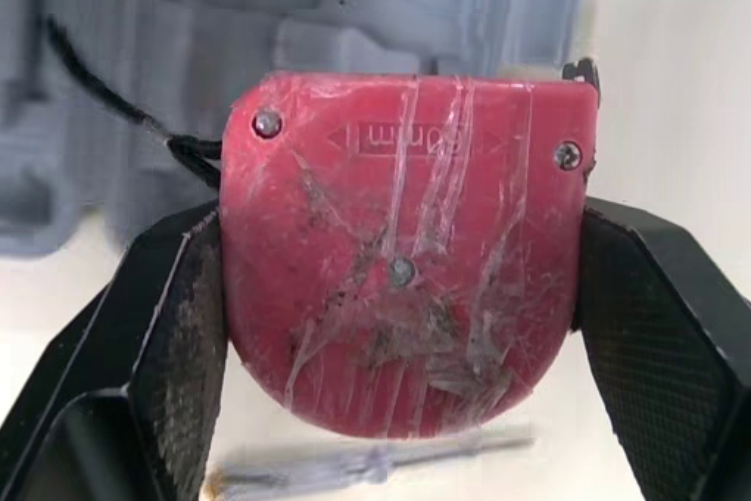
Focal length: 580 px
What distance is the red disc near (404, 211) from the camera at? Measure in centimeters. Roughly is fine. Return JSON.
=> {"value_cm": 9}
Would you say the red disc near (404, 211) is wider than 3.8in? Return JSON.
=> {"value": false}
